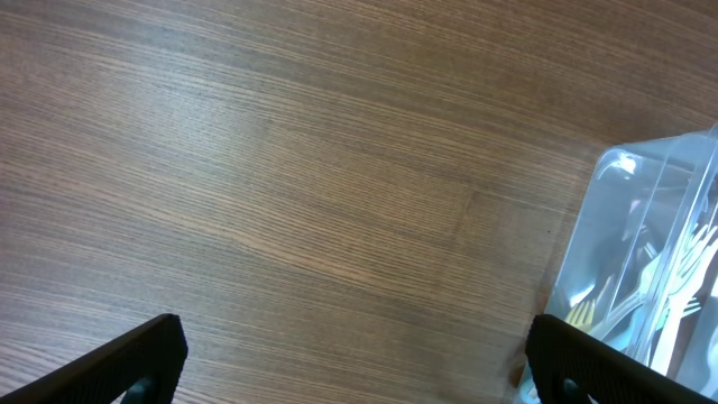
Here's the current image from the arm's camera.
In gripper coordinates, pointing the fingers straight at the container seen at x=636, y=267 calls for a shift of 0.232m right and 0.109m down.
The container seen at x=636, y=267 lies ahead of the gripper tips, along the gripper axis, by 0.176m.
